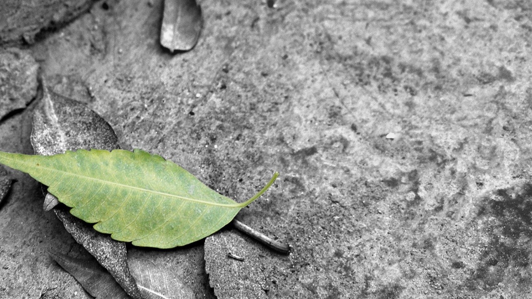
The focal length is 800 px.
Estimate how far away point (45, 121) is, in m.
0.219
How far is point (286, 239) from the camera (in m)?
0.206
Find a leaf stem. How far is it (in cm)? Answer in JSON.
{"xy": [261, 235], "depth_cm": 20.4}
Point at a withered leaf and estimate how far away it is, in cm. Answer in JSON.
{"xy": [74, 135], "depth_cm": 21.7}
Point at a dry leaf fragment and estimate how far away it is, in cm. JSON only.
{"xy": [240, 294], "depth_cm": 19.7}
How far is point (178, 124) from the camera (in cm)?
22.7
